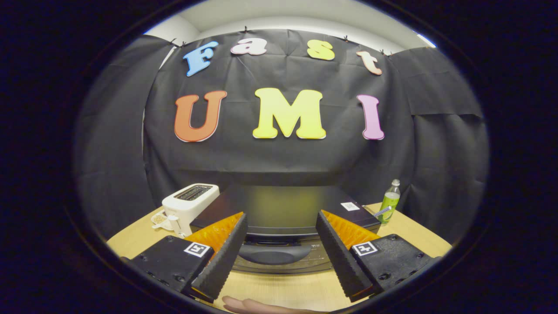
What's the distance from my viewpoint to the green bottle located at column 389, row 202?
342 millimetres
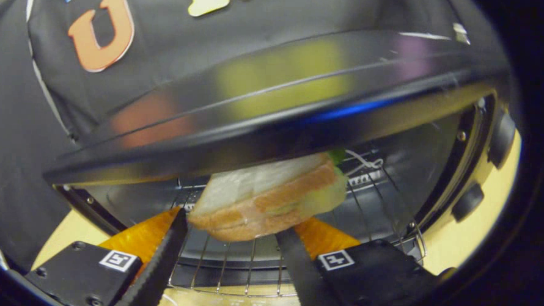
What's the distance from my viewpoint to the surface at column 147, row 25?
327 millimetres
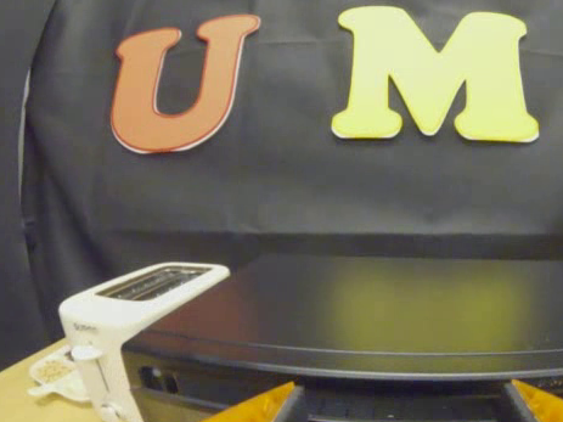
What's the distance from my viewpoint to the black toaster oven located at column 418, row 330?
185 millimetres
